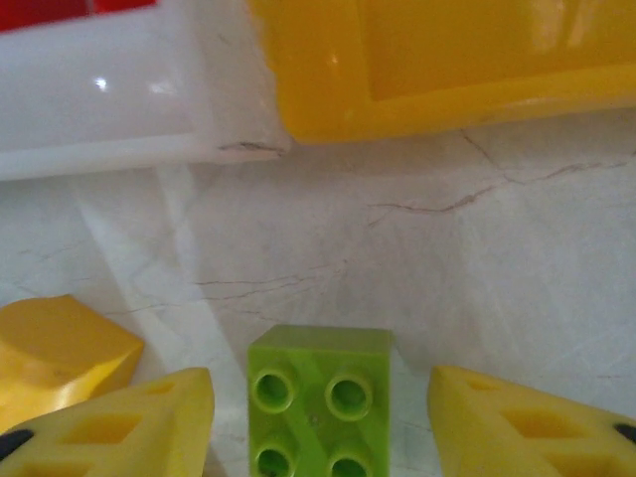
| camera-to-lime green lego at pixel (x=318, y=384) distance | 8.2 cm |
| the yellow lego at pixel (x=60, y=348) distance to camera | 10.2 cm |
| distance from camera to the point at (x=280, y=422) | 8.3 cm |
| Euclidean the yellow lego at pixel (x=60, y=348)–the lime green lego at pixel (x=318, y=384) | 7.1 cm |
